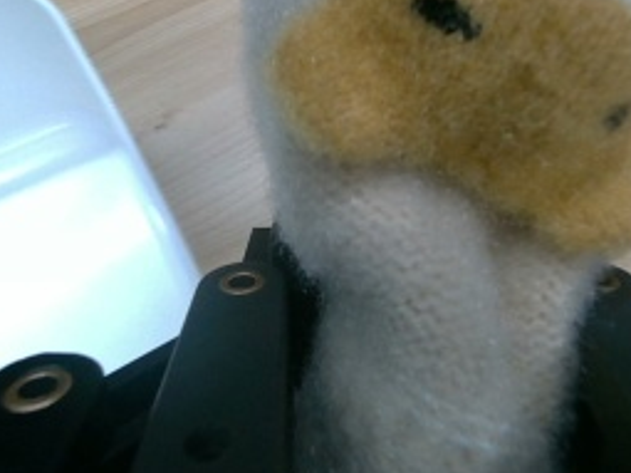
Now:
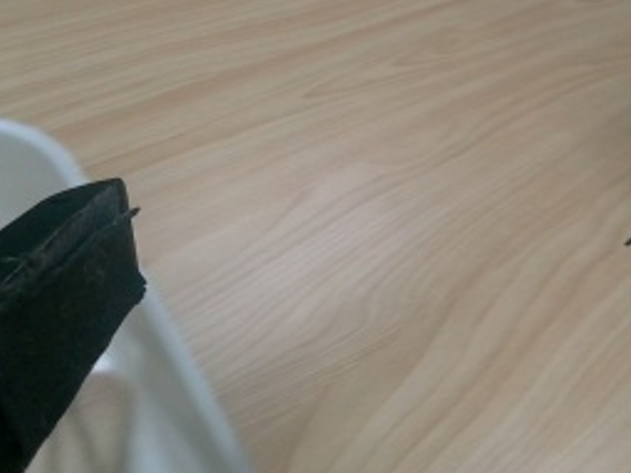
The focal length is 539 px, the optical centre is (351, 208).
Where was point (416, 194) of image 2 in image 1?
hidden
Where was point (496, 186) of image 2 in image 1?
hidden
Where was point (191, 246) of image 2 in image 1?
[216, 97]
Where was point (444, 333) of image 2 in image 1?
hidden
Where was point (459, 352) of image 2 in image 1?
hidden
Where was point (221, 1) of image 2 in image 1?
out of view
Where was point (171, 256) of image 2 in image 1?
[197, 107]
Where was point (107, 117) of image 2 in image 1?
out of view
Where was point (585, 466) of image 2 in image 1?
hidden
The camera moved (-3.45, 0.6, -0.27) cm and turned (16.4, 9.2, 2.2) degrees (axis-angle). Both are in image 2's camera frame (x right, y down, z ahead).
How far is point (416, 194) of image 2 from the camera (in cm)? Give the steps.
In image 1: hidden, so can't triangulate
Depth by eye ≈ 32.0 cm
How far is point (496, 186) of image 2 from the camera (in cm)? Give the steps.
In image 1: hidden, so can't triangulate
Depth by eye ≈ 33.6 cm
